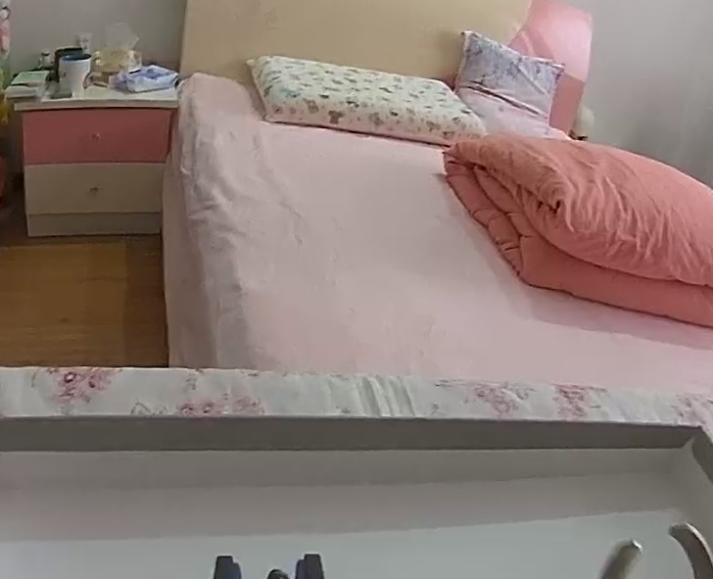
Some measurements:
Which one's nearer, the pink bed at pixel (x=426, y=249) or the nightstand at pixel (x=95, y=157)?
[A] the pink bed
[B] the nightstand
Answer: A
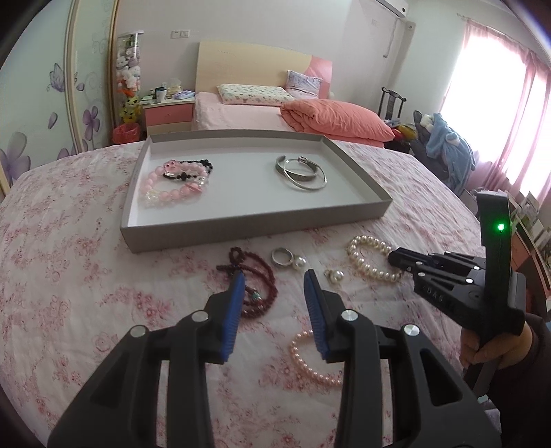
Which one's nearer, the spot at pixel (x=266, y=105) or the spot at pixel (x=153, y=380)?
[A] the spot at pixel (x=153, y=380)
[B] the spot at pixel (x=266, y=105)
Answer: A
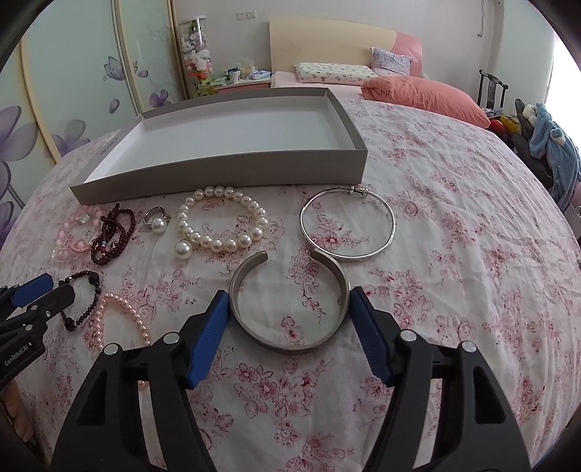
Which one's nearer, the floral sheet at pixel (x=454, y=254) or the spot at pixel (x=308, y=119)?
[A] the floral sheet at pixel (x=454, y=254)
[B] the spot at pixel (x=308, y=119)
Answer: A
